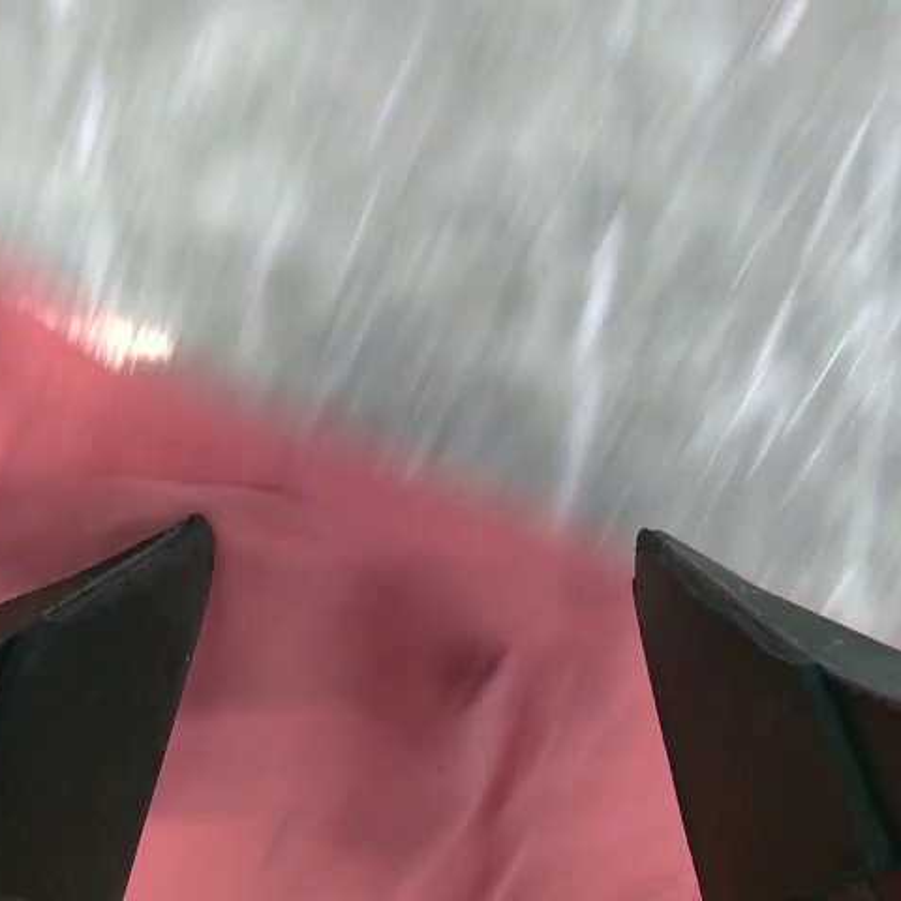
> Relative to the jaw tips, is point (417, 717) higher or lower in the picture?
Lower.
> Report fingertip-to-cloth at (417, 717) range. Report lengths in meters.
Approximately 0.071m.
